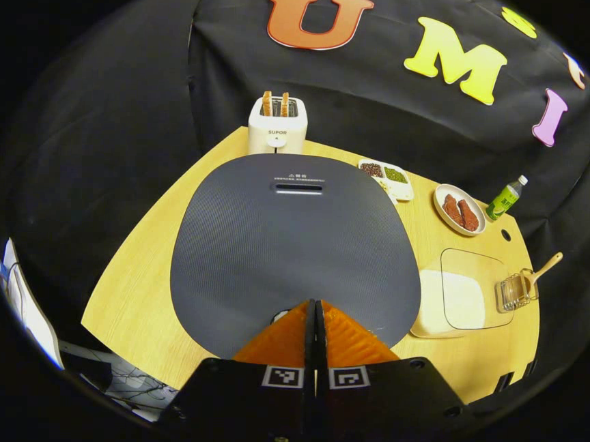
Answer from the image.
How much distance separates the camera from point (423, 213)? 43.5 centimeters
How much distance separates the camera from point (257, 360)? 7.8 centimeters
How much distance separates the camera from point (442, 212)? 41.0 centimeters
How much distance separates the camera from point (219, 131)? 74.0 centimeters
